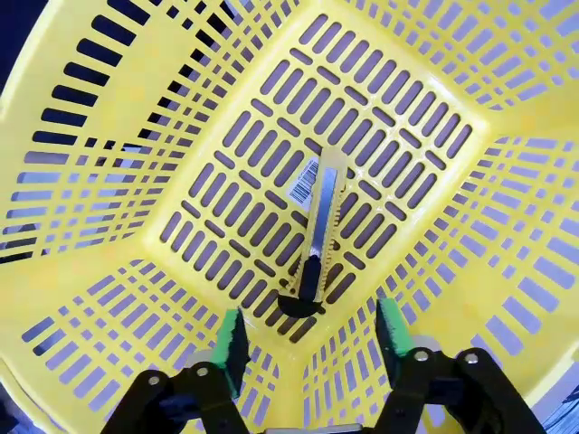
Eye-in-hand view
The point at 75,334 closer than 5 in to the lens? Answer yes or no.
No.
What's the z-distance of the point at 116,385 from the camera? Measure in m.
The depth is 0.168 m.
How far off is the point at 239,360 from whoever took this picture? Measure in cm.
Estimated at 12.5 cm.
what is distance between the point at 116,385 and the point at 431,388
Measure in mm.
181 mm or so.
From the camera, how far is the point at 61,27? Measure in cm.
I'd estimate 9.1 cm.
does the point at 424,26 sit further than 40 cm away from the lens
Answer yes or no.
No.
